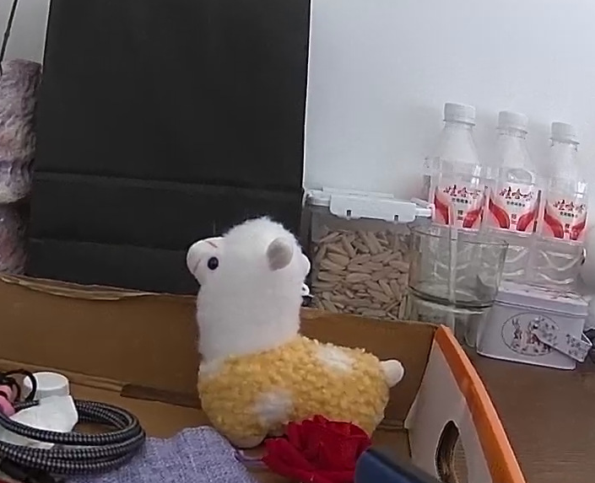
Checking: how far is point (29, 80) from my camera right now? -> 57 centimetres
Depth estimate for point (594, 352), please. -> 60 centimetres
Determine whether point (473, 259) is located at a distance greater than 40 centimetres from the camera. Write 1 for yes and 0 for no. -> 1
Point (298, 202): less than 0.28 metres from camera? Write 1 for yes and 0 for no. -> 0
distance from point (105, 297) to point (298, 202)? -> 22 centimetres
